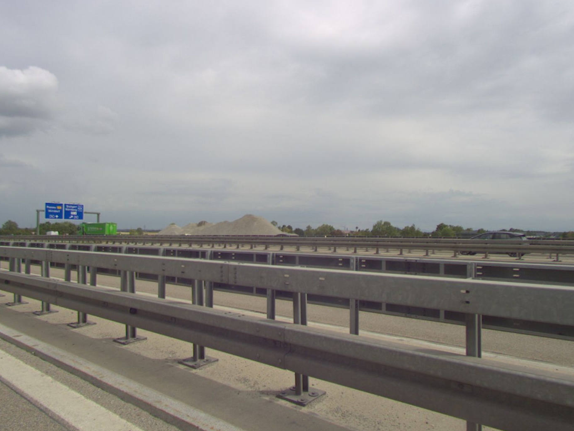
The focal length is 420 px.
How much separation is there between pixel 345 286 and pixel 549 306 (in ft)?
15.2

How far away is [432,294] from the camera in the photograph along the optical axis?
9.72 meters

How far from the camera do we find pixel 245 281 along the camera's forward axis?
1249 cm

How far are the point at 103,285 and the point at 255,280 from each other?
4.46 meters

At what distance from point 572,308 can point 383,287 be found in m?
4.04

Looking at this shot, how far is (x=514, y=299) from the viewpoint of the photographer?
892cm

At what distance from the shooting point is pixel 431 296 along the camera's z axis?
9369 millimetres

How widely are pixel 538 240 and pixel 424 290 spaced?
507 inches

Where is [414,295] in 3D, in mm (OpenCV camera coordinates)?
(2875, 1756, 9551)

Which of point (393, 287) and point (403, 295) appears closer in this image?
point (403, 295)

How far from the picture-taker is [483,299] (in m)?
9.06

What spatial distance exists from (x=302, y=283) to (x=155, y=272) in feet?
21.8

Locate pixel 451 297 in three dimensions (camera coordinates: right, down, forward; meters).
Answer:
(3.64, 1.77, 9.38)

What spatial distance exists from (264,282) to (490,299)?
588 centimetres

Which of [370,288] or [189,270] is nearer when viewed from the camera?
[370,288]

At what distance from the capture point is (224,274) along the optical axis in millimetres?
14553

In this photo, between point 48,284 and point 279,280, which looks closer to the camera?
point 48,284

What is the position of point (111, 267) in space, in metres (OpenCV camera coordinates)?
(-7.57, 2.21, 17.50)

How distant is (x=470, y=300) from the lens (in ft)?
29.2

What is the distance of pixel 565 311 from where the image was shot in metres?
7.78

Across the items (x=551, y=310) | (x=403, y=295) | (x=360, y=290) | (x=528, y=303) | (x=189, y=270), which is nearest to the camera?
(x=551, y=310)

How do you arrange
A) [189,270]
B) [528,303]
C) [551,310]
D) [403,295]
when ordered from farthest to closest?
[189,270] > [403,295] > [528,303] > [551,310]

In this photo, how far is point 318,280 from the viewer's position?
12647mm
